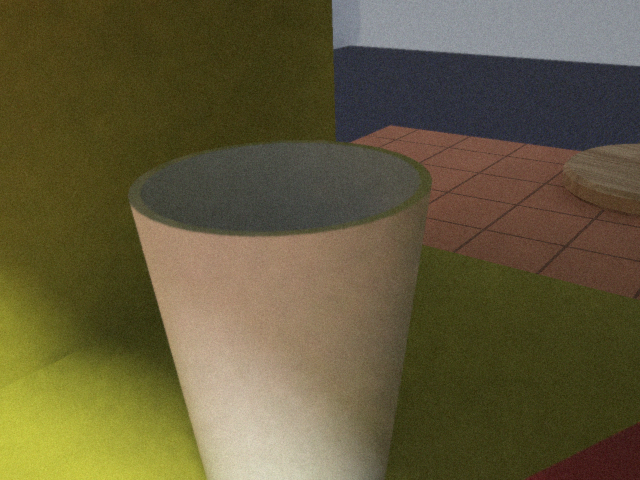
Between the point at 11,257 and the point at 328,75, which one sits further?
the point at 328,75

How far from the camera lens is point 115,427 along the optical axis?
0.856 feet

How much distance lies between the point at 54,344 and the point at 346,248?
170 millimetres

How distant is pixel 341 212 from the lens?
24.0 centimetres

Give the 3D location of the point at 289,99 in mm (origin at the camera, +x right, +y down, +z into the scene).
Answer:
(-15, -68, 375)

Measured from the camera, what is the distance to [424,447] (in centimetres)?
24.5

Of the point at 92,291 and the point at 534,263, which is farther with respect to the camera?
the point at 534,263

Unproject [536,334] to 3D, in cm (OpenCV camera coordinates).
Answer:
(8.6, 3.7, 30.8)

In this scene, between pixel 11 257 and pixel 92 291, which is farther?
pixel 92 291

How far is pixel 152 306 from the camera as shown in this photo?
0.34 metres

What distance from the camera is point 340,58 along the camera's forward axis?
5.12 metres

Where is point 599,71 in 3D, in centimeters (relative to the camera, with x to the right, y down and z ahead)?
(158.6, -95.6, 441.4)

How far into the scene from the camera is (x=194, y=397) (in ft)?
0.68

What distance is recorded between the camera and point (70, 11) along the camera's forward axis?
0.27 meters

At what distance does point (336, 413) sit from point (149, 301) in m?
0.16

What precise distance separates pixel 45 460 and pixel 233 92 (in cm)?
17.4

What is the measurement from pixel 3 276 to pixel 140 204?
0.11 m

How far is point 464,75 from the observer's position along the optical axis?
444.0cm

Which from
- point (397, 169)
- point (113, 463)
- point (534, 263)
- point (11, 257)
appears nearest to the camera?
point (397, 169)

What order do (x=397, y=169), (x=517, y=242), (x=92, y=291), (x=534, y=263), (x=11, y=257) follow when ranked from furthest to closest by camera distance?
(x=517, y=242), (x=534, y=263), (x=92, y=291), (x=11, y=257), (x=397, y=169)

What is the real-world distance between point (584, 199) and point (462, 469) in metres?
0.26

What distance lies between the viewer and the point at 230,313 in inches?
7.12

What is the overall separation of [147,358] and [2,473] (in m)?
0.07
